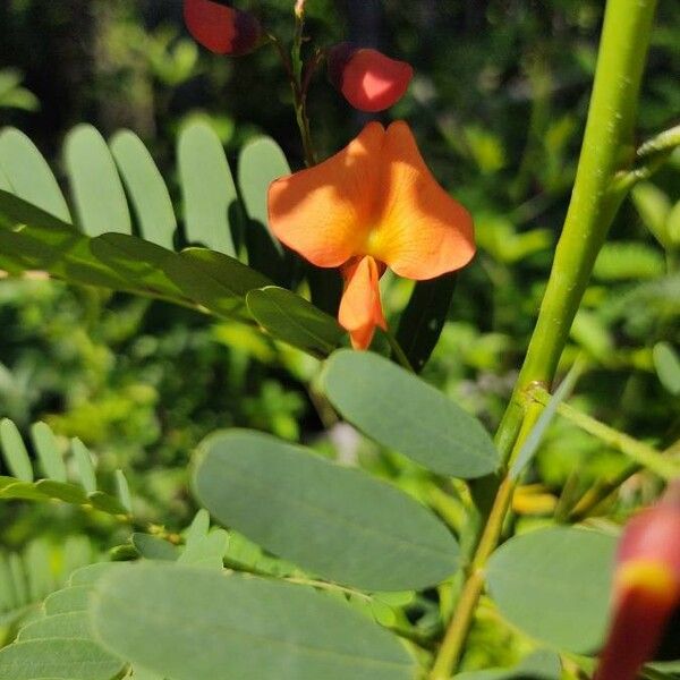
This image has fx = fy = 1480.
Next: the green leaflet located at [323, 515] or the sesbania punicea flower located at [371, 221], which is closer to the camera?
Answer: Of the green leaflet located at [323, 515] and the sesbania punicea flower located at [371, 221], the shallower in depth is the green leaflet.
longest dimension the green leaflet located at [323, 515]
Answer: At its longest, the green leaflet located at [323, 515] measures roughly 0.023 meters.
The sesbania punicea flower located at [371, 221] — how wide is it in reality?
Answer: For the sesbania punicea flower located at [371, 221], the width is 0.020 meters.
To pick up the green leaflet located at [323, 515], how wide is it across?
Answer: The true width of the green leaflet located at [323, 515] is 0.009 meters.
